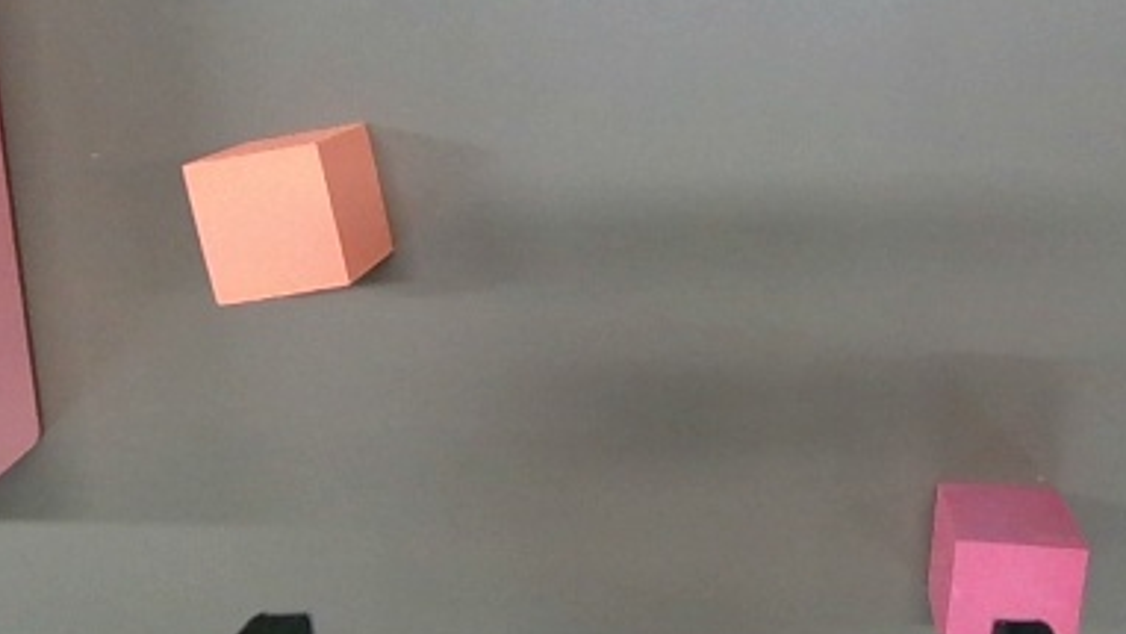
Measured across, the block located at 290,207 comes to 3 in.
The distance from the camera to the block located at 290,207 is 19 in.
